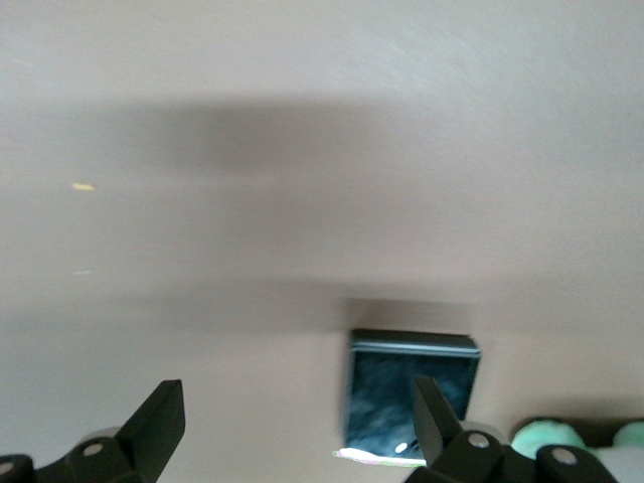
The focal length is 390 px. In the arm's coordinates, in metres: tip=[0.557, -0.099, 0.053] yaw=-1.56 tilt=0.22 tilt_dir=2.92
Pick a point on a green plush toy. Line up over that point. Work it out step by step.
Green plush toy: pixel (622, 458)
Going straight down, the gripper lands at: (309, 313)
Gap right in the picture ~ 0.171 m
Gap up in the picture ~ -0.073 m
Picture right, in the arm's axes = (cos(yaw), sin(yaw)) = (cos(-1.56), sin(-1.56)) = (0.011, -1.000)
Picture up, in the arm's axes = (-sin(yaw), cos(yaw)) = (1.000, 0.011)
Move = gap right * picture right + gap up * picture up = 0.171 * (0.011, -1.000) + (-0.073) * (1.000, 0.011) = (-0.071, -0.172) m
New position = tip + move = (0.557, -0.099) + (-0.071, -0.172) = (0.486, -0.271) m
Length of the move = sqrt((-0.071)**2 + (-0.172)**2) = 0.186 m
Lined up already (within 0.02 m)? 0.186 >= 0.02, so no
